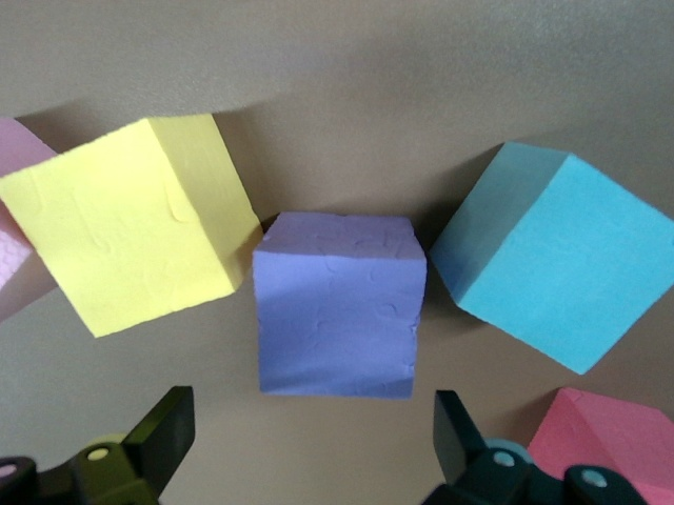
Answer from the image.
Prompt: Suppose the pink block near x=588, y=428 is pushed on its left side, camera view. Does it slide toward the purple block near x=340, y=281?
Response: no

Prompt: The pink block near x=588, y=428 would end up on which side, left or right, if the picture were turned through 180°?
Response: left

